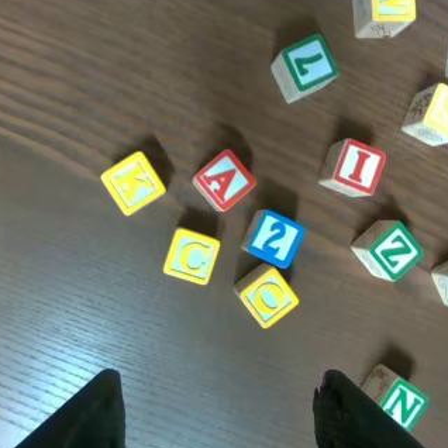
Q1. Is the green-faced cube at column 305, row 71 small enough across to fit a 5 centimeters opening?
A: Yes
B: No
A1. A

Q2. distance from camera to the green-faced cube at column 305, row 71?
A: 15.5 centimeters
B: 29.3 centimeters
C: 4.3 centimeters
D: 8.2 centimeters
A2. B

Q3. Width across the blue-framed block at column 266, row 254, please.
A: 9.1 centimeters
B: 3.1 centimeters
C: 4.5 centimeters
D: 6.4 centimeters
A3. B

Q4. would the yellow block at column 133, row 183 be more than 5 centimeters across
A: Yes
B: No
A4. B

